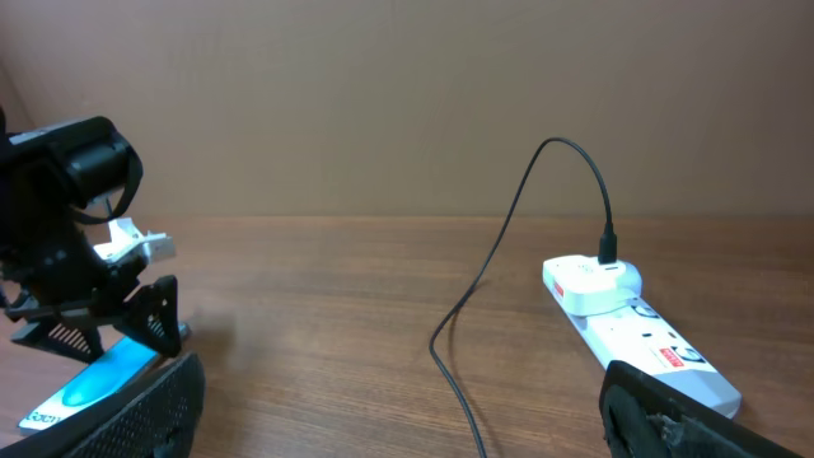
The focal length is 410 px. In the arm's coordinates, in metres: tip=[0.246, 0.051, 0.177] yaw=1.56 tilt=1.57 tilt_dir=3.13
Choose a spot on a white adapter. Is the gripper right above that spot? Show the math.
White adapter: pixel (594, 288)
Where the gripper would land: below the image
Error right in the image ≈ 0.143 m
Error up in the image ≈ 0.220 m
Image right, in the arm's axes = (cos(yaw), sin(yaw)) = (cos(1.56), sin(1.56)) = (0.011, 1.000)
Image up, in the arm's axes = (-sin(yaw), cos(yaw)) = (-1.000, 0.011)
Move = error right × image right + error up × image up = 0.143 × (0.011, 1.000) + 0.220 × (-1.000, 0.011) = (-0.218, 0.145) m
New position = tip + move = (0.246, 0.051) + (-0.218, 0.145) = (0.028, 0.196) m
Length of the move = √((-0.218)² + 0.145²) = 0.262 m
Lined up (within 0.02 m)? 0.262 ≥ 0.02, so no
